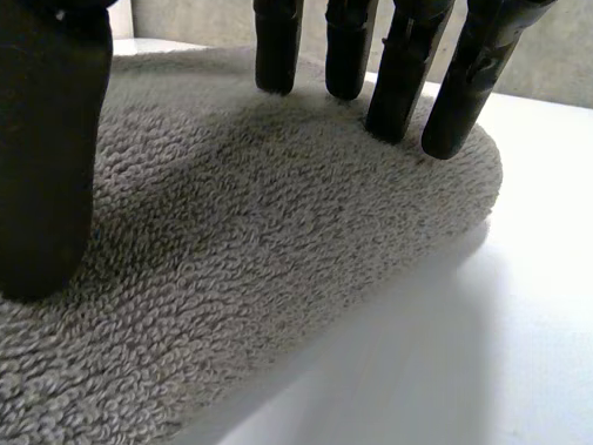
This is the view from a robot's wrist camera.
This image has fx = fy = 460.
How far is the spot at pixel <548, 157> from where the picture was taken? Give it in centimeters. About 36.0 cm.
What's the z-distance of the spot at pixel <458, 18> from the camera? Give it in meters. About 0.535 m.
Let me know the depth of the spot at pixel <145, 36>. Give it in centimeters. About 78.6 cm.
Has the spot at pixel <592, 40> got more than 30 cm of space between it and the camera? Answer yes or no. Yes.
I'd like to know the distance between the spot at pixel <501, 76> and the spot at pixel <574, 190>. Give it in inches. About 10.7 in.
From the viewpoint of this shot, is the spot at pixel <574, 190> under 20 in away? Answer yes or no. Yes.
